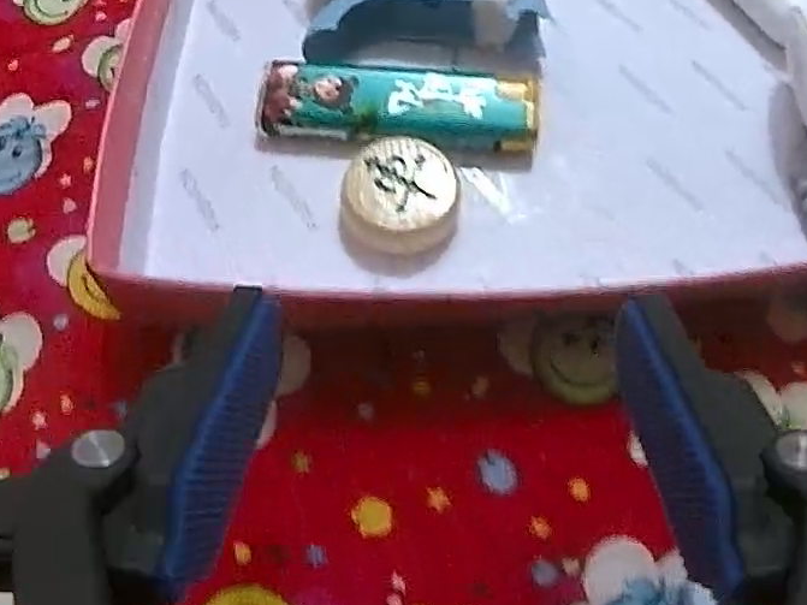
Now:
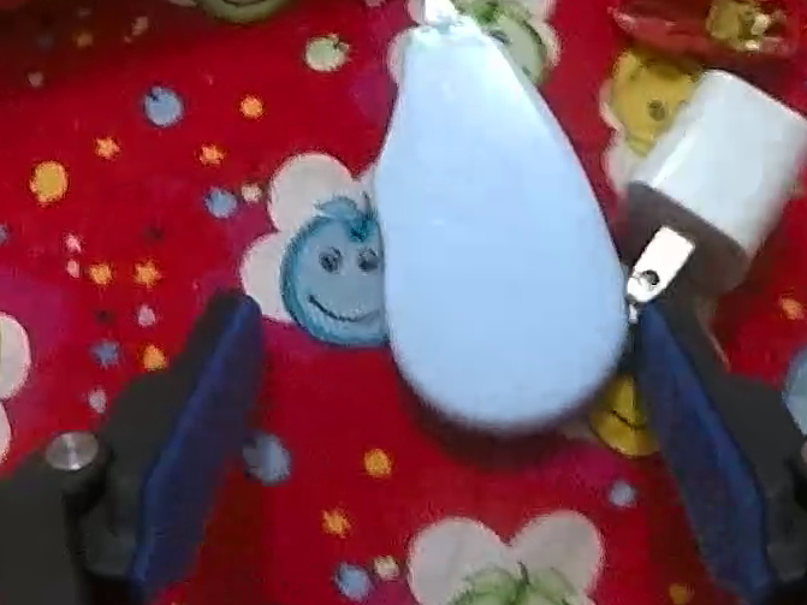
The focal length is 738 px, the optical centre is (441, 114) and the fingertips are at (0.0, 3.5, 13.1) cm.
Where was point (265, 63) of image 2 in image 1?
[594, 448]
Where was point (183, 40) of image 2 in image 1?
[520, 410]
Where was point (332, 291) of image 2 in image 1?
out of view
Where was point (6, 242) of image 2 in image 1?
[324, 564]
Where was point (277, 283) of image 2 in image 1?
out of view
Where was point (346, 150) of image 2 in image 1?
[654, 539]
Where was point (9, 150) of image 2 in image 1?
[330, 475]
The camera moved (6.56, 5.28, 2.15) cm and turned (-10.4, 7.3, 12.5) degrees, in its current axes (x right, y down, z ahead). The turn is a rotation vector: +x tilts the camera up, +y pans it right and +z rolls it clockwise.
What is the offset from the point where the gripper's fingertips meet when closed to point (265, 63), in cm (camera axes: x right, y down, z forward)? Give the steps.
In image 1: (594, 448)
Lens distortion: too large to triangulate
Estimated depth ≈ 15.4 cm
Right of the camera = (x - centre x) · depth / focal length = (265 - 441) · 15.4 / 738 = -3.7 cm
Down from the camera = (y - centre y) · depth / focal length = (63 - 114) · 15.4 / 738 = -1.1 cm
From the fingertips = (right, down, depth) - fingertips = (-3.7, -1.1, 15.4) - (0.0, 3.5, 13.1) = (-3.7, -4.6, 2.3) cm
Would the fingertips close on that exact spot? no
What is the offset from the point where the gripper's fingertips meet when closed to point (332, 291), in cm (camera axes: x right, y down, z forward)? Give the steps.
In image 1: out of view, so can't triangulate
Estimated depth ≈ 13.1 cm
Right of the camera = (x - centre x) · depth / focal length = (332 - 441) · 13.1 / 738 = -1.9 cm
Down from the camera = (y - centre y) · depth / focal length = (291 - 114) · 13.1 / 738 = 3.1 cm
From the fingertips = (right, down, depth) - fingertips = (-1.9, 3.1, 13.1) - (0.0, 3.5, 13.1) = (-1.9, -0.4, 0.0) cm
Would the fingertips close on that exact spot? yes
